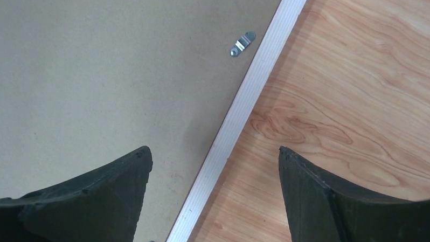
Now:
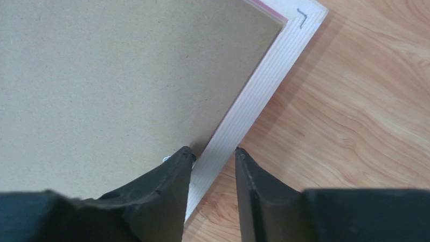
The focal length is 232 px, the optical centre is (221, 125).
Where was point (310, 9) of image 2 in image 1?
out of view
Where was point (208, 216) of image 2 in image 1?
[263, 132]
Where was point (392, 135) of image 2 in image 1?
[424, 36]
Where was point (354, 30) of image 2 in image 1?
out of view
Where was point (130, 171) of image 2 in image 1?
[191, 92]
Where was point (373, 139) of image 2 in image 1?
[407, 42]
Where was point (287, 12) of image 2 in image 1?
out of view
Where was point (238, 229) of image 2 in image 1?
[291, 143]
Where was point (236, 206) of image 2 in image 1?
[289, 119]
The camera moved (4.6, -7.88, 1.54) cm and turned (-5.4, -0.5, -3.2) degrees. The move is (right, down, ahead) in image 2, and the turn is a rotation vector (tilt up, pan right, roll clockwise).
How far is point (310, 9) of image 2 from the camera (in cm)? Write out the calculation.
In image 1: out of view, so can't triangulate
Depth ≈ 13.0 cm
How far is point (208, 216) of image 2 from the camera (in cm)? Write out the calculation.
In image 1: (263, 132)
Lens distortion: small
Corrected for the turn = (263, 132) rotated by (5.4, 0.5, 3.2) degrees = (265, 113)
Parallax in y = 113 - 216 = -103 px
Pixels from centre = 113 - 125 = -12 px
Depth = (focal length * move down - pixels from centre * move ahead) / parallax = (232 * (-7.88) - (-12) * 1.54) / (-103) = (-1828.16 - (-18.48)) / (-103) = -1809.68 / (-103) = 17.6 cm
